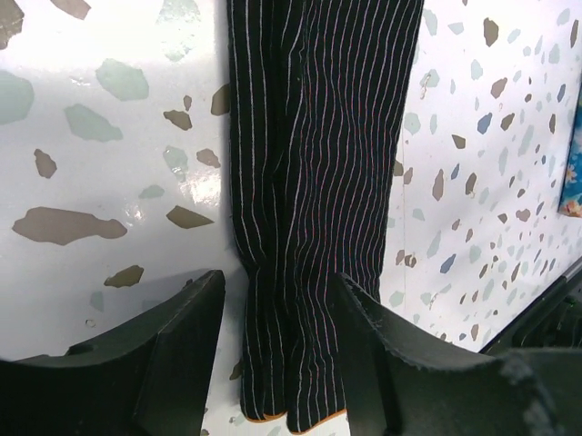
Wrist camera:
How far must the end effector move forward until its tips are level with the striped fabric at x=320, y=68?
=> Only counting the approach direction, the striped fabric is forward of the fingertip plane by 66 mm.
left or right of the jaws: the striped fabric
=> Relative to the end effector, the striped fabric falls on the right.
